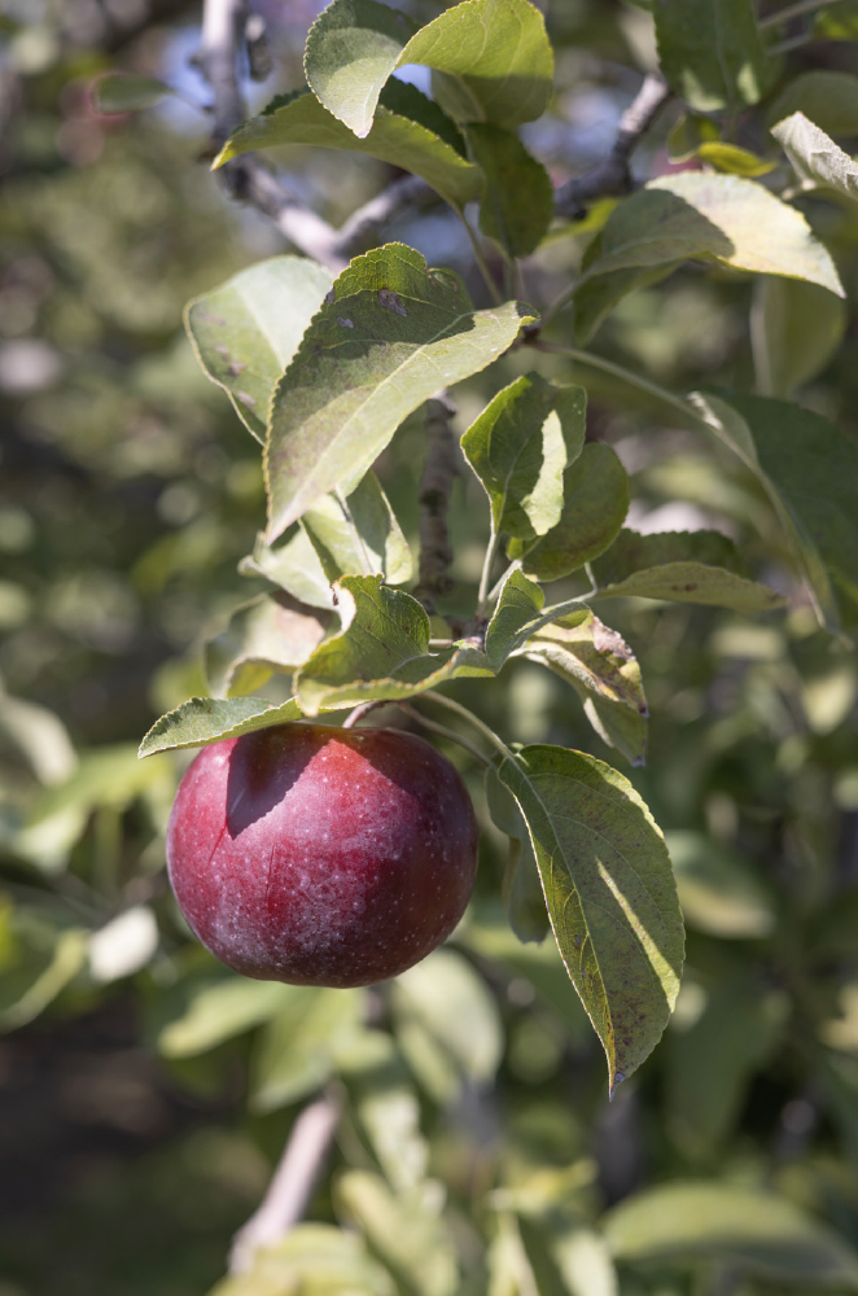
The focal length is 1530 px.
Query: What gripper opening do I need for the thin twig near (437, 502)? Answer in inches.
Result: 0.3 inches
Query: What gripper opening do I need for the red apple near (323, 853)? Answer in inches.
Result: 2.8 inches
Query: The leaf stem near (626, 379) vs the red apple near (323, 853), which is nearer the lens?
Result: The red apple
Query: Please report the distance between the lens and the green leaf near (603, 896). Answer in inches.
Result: 13.5 inches
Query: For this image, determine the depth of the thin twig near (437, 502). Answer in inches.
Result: 16.3 inches
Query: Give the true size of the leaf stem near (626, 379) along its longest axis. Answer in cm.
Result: 5.4 centimeters
